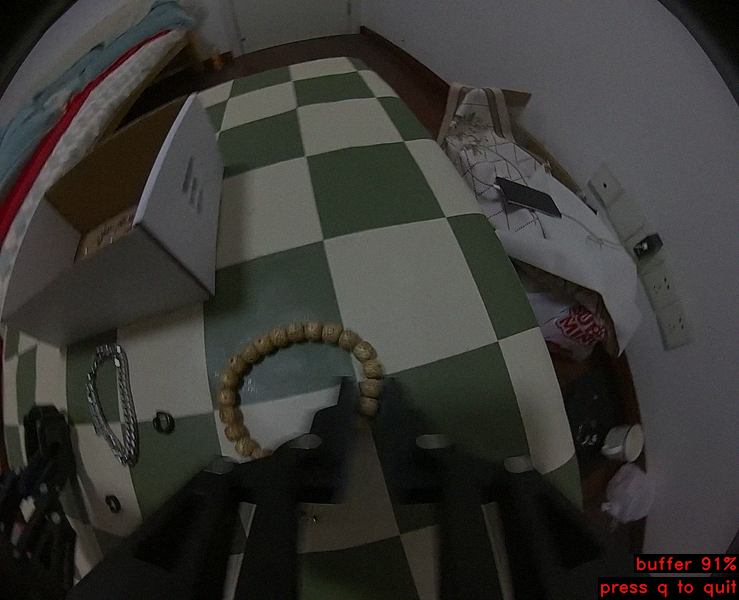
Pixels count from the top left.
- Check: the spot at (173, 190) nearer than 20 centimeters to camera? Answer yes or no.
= yes
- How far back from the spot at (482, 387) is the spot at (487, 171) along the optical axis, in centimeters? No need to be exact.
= 37
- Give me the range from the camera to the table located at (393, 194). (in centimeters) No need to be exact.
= 17
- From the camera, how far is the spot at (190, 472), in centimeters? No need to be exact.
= 11
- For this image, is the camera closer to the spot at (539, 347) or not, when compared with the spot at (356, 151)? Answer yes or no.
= yes
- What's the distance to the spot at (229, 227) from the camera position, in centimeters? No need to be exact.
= 16
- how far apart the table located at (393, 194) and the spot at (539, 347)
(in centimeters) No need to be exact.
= 13
